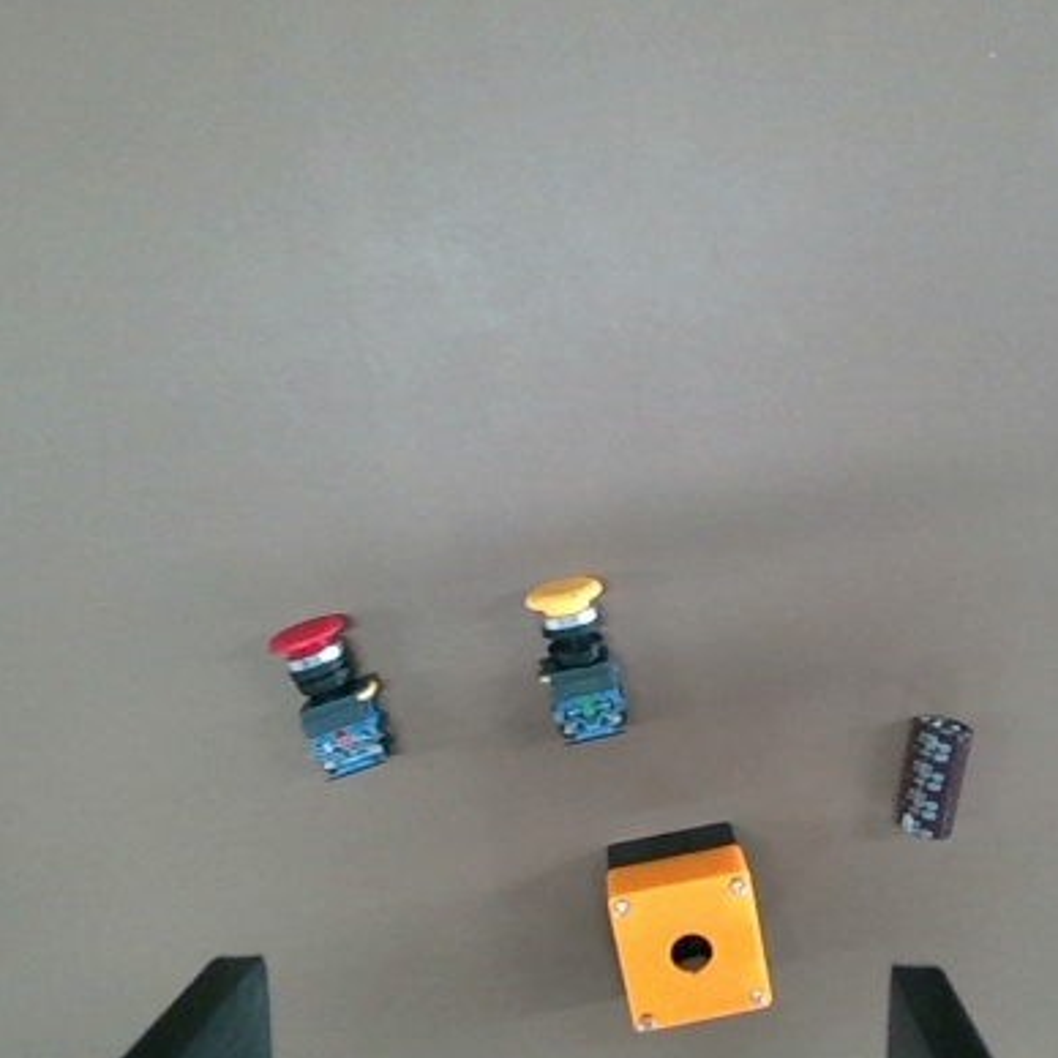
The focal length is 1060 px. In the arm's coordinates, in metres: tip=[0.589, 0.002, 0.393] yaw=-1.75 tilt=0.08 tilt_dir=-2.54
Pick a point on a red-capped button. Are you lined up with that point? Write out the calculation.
Red-capped button: pixel (325, 688)
Going straight down, the gripper lands at: (586, 600)
Error right in the image ≈ -0.131 m
Error up in the image ≈ -0.041 m
Image right, in the arm's axes = (cos(yaw), sin(yaw)) = (cos(-1.75), sin(-1.75)) = (-0.178, -0.984)
Image up, in the arm's axes = (-sin(yaw), cos(yaw)) = (0.984, -0.178)
Move = error right × image right + error up × image up = -0.131 × (-0.178, -0.984) + (-0.041) × (0.984, -0.178) = (-0.017, 0.136) m
Target = tip + move = (0.589, 0.002) + (-0.017, 0.136) = (0.572, 0.138) m
Distance to move = √((-0.017)² + 0.136²) = 0.137 m
Lined up (within 0.02 m)? 0.137 ≥ 0.02, so no
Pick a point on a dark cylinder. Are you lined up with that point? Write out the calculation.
Dark cylinder: pixel (933, 775)
Going straight down, the gripper lands at: (586, 600)
Error right in the image ≈ 0.182 m
Error up in the image ≈ -0.100 m
Image right, in the arm's axes = (cos(yaw), sin(yaw)) = (cos(-1.75), sin(-1.75)) = (-0.178, -0.984)
Image up, in the arm's axes = (-sin(yaw), cos(yaw)) = (0.984, -0.178)
Move = error right × image right + error up × image up = 0.182 × (-0.178, -0.984) + (-0.100) × (0.984, -0.178) = (-0.131, -0.161) m
Target = tip + move = (0.589, 0.002) + (-0.131, -0.161) = (0.458, -0.159) m
Distance to move = √((-0.131)² + (-0.161)²) = 0.208 m
Lined up (within 0.02 m)? 0.208 ≥ 0.02, so no
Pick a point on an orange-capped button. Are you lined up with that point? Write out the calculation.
Orange-capped button: pixel (576, 655)
Going straight down, the gripper lands at: (586, 600)
Error right in the image ≈ -0.005 m
Error up in the image ≈ -0.028 m
Image right, in the arm's axes = (cos(yaw), sin(yaw)) = (cos(-1.75), sin(-1.75)) = (-0.178, -0.984)
Image up, in the arm's axes = (-sin(yaw), cos(yaw)) = (0.984, -0.178)
Move = error right × image right + error up × image up = -0.005 × (-0.178, -0.984) + (-0.028) × (0.984, -0.178) = (-0.027, 0.010) m
Target = tip + move = (0.589, 0.002) + (-0.027, 0.010) = (0.562, 0.012) m
Distance to move = √((-0.027)² + 0.010²) = 0.029 m
Lined up (within 0.02 m)? 0.029 ≥ 0.02, so no
